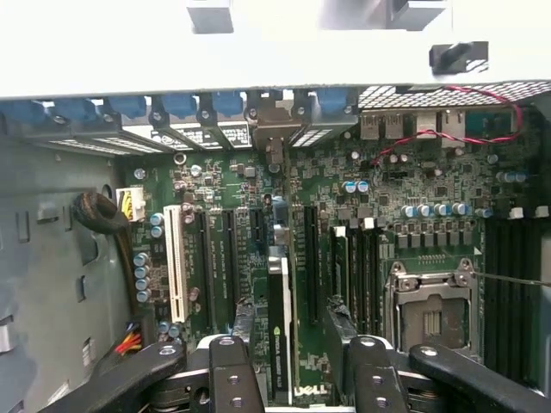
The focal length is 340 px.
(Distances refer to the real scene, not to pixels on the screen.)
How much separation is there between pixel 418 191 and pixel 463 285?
3.22 inches

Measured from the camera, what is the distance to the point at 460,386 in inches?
3.30

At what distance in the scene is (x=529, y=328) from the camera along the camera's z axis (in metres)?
0.272

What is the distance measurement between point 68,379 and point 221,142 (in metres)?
0.156

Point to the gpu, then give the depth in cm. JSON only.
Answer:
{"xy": [280, 330], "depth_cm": 19.4}

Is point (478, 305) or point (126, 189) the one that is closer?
point (126, 189)

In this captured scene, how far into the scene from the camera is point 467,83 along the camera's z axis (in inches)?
4.28

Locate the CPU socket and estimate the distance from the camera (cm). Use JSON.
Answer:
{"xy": [431, 314], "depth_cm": 26.7}

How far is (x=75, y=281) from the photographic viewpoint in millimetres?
192

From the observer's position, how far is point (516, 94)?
19.1 cm

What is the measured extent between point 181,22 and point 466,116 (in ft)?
0.745

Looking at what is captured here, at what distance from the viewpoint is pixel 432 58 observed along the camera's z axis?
0.105 meters

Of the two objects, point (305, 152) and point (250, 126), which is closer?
point (250, 126)

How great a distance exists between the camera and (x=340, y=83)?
105mm

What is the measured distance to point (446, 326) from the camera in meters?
0.268

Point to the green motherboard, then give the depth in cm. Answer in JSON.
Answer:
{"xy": [405, 184], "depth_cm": 25.9}

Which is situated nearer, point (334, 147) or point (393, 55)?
point (393, 55)

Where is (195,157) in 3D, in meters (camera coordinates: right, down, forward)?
(-0.059, -0.040, 0.252)

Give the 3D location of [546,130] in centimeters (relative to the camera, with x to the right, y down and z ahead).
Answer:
(20.8, -6.2, 25.7)

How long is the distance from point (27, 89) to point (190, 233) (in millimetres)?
163
